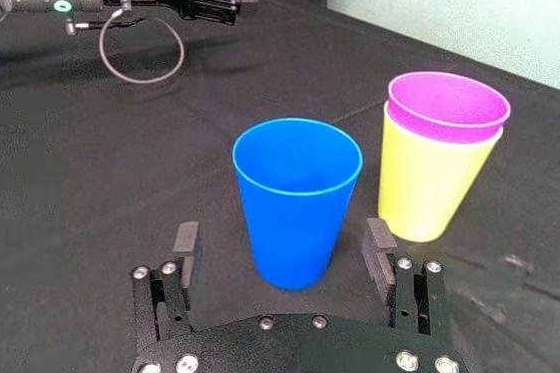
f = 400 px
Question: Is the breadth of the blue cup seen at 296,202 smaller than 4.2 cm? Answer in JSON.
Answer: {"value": false}

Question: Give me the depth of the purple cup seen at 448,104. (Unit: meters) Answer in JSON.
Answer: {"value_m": 0.244}

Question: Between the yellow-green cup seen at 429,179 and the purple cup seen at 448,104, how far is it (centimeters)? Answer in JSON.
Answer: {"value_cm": 5.9}

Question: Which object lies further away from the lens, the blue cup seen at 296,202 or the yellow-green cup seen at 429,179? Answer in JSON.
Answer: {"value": "yellow-green cup"}

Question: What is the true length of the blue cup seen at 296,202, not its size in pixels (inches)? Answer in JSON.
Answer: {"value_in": 3.6}

